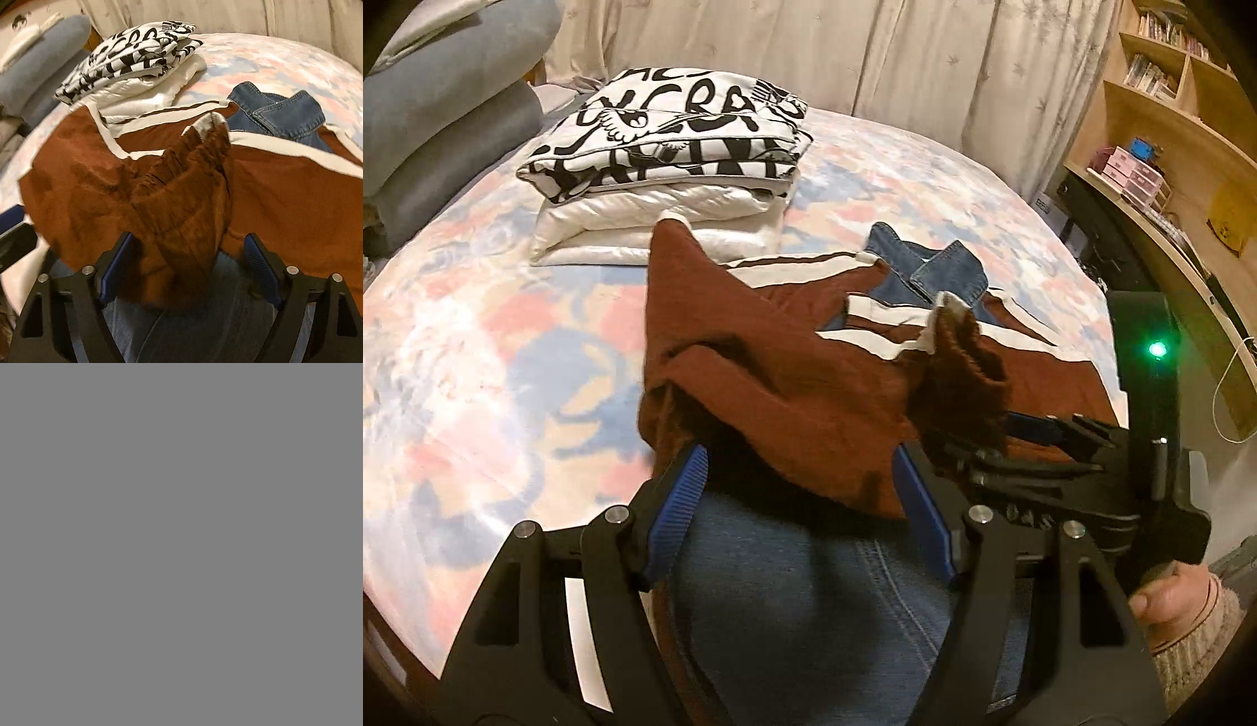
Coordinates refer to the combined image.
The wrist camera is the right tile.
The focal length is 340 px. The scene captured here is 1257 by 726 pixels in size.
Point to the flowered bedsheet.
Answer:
[503, 364]

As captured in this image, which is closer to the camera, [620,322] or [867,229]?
[620,322]

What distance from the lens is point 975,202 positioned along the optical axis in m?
0.770

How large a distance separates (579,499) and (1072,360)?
59.7 centimetres

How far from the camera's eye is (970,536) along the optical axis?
67 millimetres

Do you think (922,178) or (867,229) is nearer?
(867,229)

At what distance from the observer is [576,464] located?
191 mm

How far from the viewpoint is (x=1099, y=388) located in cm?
37.4

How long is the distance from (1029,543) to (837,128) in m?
1.135

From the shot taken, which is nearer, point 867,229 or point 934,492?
point 934,492

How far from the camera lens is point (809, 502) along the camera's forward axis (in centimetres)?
19.3

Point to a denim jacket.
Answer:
(810, 604)

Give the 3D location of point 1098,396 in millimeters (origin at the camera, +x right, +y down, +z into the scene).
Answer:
(432, 60, 365)

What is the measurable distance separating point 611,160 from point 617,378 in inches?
8.19

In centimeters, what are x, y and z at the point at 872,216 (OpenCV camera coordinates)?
(11.3, -22.4, 52.3)

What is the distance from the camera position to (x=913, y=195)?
65.5cm

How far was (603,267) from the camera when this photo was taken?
0.318m

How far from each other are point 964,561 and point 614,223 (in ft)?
1.239

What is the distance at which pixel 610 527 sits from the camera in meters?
0.065
